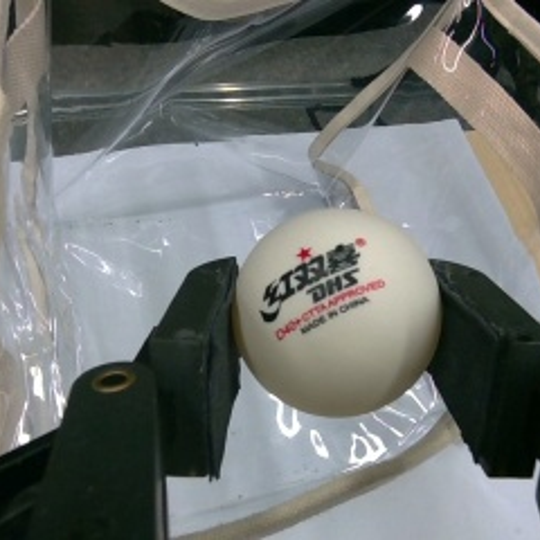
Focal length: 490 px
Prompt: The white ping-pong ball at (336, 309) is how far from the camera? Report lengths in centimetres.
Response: 8.3cm

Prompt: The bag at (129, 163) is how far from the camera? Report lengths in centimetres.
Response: 36.7cm

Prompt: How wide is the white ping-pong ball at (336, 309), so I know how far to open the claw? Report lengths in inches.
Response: 1.5in

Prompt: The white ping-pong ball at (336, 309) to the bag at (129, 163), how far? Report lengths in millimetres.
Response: 323mm

